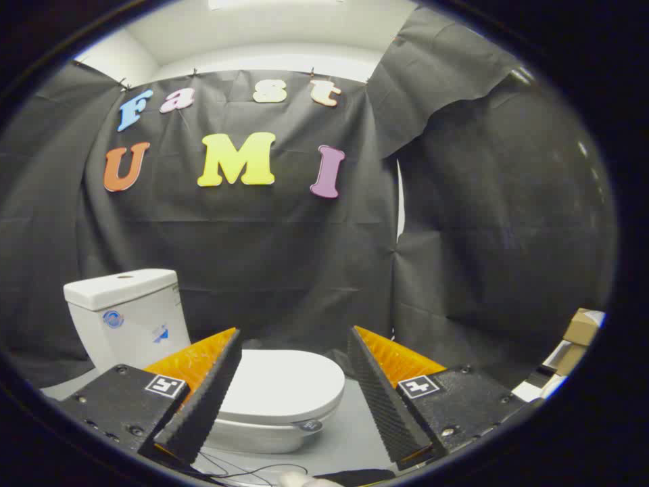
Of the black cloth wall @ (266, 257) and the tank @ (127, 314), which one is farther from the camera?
the black cloth wall

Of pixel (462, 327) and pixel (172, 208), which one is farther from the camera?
pixel (172, 208)

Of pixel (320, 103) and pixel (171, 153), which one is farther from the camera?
pixel (320, 103)

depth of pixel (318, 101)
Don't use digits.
one hundred two centimetres

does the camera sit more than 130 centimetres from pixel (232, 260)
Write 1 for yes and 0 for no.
0

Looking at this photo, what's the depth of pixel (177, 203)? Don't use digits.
eighty-nine centimetres

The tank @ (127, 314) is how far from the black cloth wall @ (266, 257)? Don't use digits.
eighty-one centimetres

